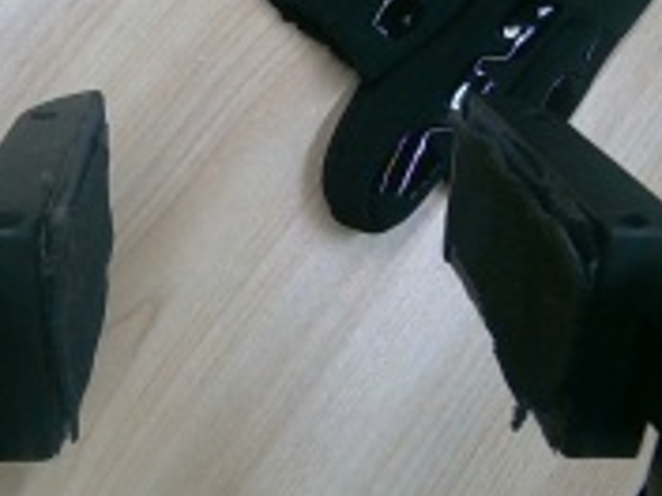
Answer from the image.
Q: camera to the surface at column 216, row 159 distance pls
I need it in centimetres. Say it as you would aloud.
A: Nineteen centimetres
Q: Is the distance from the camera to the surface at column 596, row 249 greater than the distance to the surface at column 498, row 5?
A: No
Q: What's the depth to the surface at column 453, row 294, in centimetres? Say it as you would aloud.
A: Twenty-one centimetres
